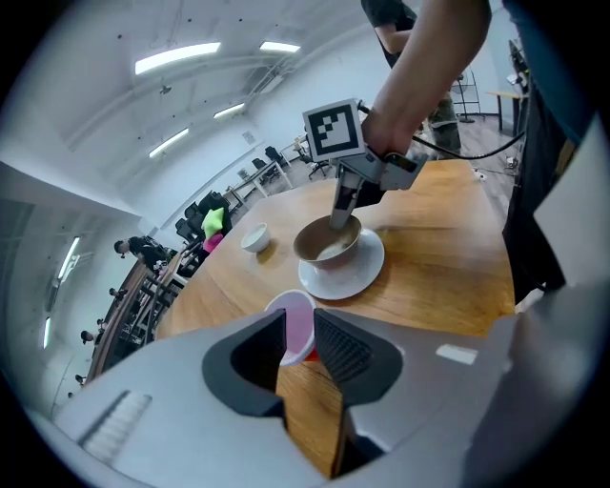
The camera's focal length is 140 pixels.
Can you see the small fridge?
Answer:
nope
